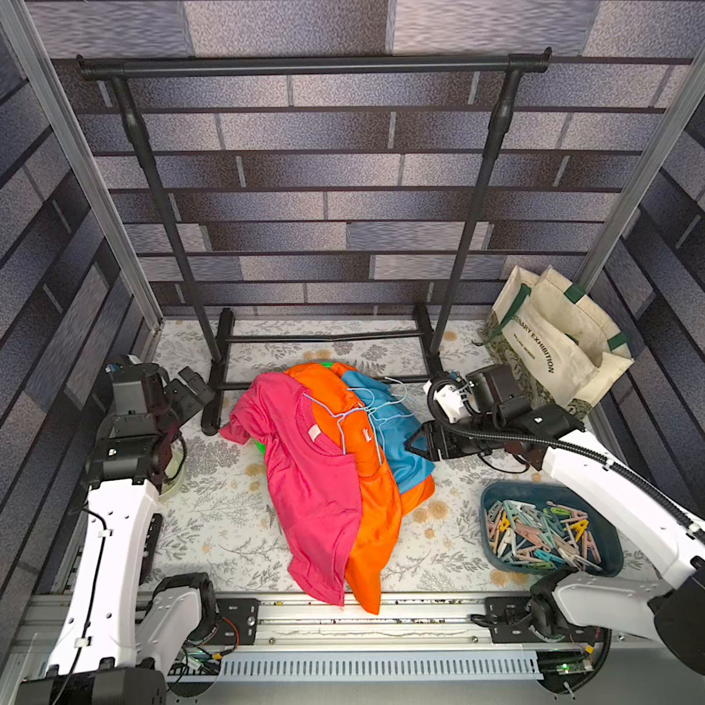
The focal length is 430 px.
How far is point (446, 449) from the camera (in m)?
0.681
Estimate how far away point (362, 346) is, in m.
1.174
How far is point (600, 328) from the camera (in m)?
0.982
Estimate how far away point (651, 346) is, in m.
0.923
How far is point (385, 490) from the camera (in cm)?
79.4
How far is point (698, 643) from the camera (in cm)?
41.6
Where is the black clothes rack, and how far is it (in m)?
(426, 338), 1.151 m
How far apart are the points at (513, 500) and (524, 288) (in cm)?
47.3
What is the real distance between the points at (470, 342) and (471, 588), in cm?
62.1
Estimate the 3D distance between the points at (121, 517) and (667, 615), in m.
0.580
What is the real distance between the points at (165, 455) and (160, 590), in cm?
26.0
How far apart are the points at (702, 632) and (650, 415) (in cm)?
62.7
